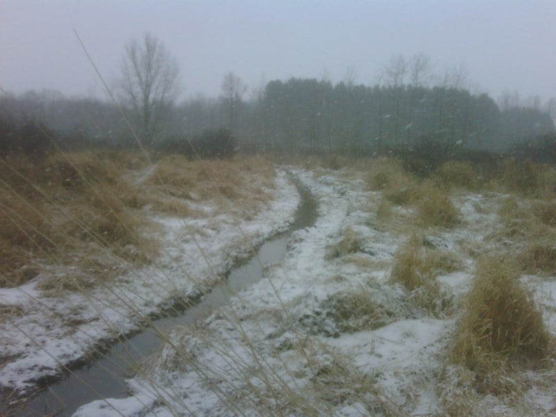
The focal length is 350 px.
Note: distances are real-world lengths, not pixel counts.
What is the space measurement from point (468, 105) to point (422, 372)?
43.4ft

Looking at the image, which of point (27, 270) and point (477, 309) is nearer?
point (477, 309)

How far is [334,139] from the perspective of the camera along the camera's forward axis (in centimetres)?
2347

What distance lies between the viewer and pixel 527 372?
8.70ft

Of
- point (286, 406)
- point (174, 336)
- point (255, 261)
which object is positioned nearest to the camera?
point (286, 406)

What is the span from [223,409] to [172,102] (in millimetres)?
9015

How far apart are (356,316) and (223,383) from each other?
1.68 m

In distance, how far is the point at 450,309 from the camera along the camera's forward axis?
3.69m

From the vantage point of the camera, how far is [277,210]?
35.7 feet

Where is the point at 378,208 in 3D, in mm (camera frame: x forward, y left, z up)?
(8766, -2509, 9)

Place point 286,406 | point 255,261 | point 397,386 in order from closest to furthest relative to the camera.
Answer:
point 286,406
point 397,386
point 255,261

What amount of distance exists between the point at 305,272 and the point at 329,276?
55 centimetres

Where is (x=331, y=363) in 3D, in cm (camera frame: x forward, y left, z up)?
(293, -44, -129)

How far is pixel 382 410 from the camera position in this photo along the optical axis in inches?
92.4

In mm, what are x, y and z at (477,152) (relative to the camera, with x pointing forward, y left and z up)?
(12492, -7113, 1992)

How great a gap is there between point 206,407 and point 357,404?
120 centimetres

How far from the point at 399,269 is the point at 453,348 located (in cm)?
174

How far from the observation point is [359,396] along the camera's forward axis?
2.51 m

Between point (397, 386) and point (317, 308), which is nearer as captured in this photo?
point (397, 386)

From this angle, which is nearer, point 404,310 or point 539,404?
point 539,404

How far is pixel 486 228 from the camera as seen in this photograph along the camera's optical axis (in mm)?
6680

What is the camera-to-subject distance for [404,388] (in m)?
2.67

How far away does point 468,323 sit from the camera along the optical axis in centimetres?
297
